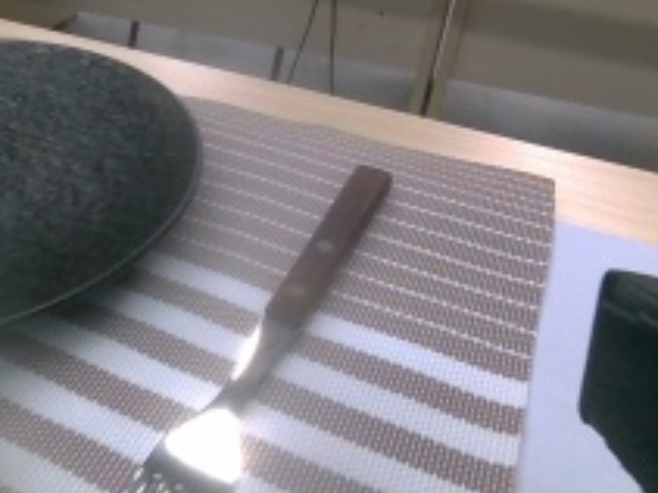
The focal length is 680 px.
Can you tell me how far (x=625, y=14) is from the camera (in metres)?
1.313

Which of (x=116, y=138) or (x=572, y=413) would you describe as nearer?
(x=572, y=413)

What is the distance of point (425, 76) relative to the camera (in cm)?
144.1

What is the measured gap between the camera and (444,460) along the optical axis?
7.56 inches

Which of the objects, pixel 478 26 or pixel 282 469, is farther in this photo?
pixel 478 26

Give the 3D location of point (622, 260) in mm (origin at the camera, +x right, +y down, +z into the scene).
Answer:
(108, 5, 279)

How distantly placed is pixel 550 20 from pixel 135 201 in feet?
4.163

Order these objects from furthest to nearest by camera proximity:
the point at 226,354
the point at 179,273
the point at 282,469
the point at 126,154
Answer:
1. the point at 126,154
2. the point at 179,273
3. the point at 226,354
4. the point at 282,469

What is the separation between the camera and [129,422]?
0.183 m

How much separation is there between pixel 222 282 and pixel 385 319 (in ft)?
0.185

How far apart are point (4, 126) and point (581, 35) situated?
1270 millimetres

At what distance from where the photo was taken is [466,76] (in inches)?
56.75

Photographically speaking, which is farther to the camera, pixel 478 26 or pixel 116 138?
pixel 478 26

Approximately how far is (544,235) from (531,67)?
120.7 centimetres

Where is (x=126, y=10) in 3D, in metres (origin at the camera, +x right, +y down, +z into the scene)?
(-0.448, -0.520, 1.443)

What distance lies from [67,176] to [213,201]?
0.194 ft

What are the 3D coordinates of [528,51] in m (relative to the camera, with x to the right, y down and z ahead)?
(0.372, -0.374, 1.387)

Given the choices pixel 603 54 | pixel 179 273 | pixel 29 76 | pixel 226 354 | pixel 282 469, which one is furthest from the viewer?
pixel 603 54

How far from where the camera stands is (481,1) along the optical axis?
1.353 meters

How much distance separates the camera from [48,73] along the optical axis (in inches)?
11.85

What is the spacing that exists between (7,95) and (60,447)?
189mm

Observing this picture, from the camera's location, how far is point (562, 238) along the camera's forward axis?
0.285 meters

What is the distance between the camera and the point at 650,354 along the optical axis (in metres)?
0.088
